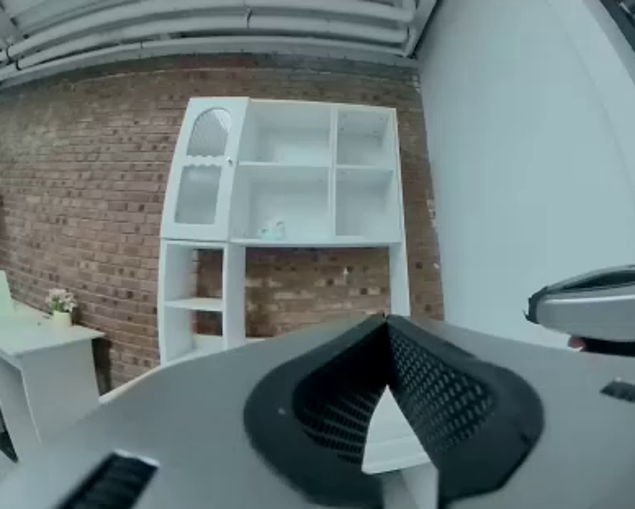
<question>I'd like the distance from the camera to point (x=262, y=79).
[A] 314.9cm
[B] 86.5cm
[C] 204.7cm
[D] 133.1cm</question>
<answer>[D] 133.1cm</answer>
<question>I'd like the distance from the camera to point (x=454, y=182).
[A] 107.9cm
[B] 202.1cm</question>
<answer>[A] 107.9cm</answer>
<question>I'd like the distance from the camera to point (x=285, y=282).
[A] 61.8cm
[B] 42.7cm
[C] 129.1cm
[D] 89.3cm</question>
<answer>[C] 129.1cm</answer>
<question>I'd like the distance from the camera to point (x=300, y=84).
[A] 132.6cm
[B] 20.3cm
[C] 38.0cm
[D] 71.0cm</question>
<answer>[A] 132.6cm</answer>
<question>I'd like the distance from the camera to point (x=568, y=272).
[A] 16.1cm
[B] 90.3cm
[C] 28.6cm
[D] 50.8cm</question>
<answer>[D] 50.8cm</answer>
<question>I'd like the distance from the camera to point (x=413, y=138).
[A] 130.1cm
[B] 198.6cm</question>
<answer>[A] 130.1cm</answer>
